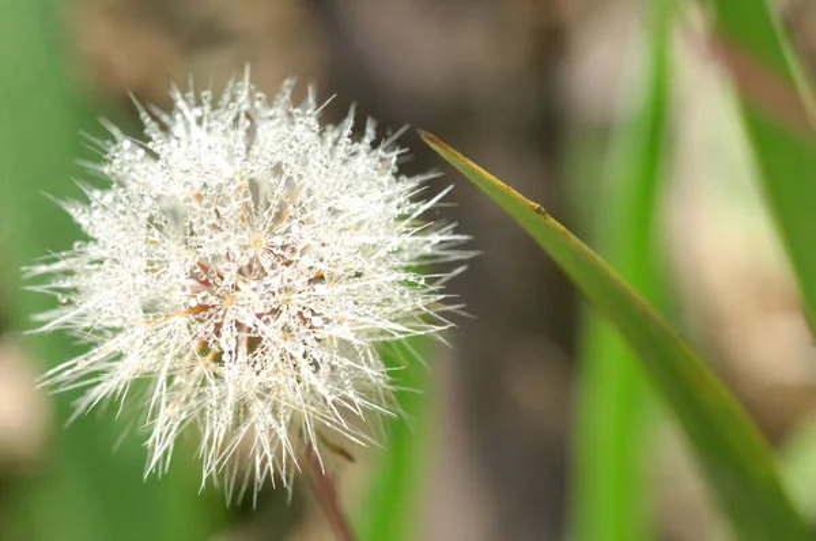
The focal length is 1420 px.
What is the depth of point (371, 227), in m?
0.121
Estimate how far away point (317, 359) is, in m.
0.114
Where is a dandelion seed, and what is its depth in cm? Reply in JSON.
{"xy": [246, 280], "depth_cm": 11.9}
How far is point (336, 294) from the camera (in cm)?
11.7
